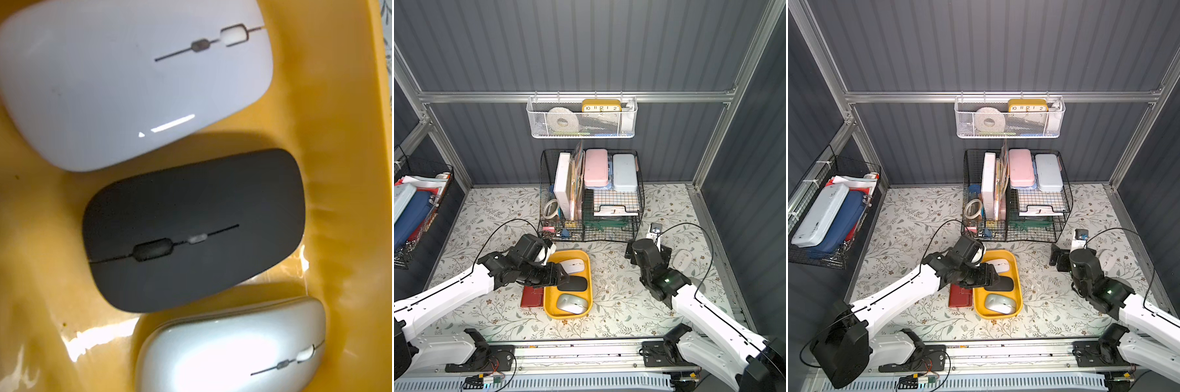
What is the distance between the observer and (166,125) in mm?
152

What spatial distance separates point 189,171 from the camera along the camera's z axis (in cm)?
16.2

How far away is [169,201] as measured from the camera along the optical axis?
0.158 m

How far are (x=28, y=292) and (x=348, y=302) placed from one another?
0.510ft

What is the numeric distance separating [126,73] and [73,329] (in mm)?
103

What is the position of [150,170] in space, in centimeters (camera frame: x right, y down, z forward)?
(-1.8, -1.0, 17.4)

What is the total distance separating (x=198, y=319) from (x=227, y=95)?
9.7 centimetres

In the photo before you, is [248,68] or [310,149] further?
[310,149]

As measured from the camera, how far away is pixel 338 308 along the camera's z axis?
0.676 feet

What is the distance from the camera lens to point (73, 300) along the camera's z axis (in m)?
0.172

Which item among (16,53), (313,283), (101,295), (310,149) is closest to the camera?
(16,53)

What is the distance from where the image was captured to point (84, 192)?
0.168 metres

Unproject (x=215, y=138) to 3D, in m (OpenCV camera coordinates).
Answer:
(0.011, -0.026, 0.184)

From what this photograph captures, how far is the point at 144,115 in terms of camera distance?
0.488 feet

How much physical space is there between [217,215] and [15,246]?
0.255ft

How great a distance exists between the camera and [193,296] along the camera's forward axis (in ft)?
0.550

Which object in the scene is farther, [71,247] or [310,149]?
[310,149]

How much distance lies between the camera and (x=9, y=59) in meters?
0.141

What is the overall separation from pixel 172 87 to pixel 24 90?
0.049 meters

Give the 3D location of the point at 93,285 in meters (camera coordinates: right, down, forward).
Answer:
(-0.042, 0.037, 0.174)

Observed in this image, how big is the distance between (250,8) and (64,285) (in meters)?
0.136

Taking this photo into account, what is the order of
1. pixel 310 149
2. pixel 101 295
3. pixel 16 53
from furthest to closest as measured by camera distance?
pixel 310 149
pixel 101 295
pixel 16 53
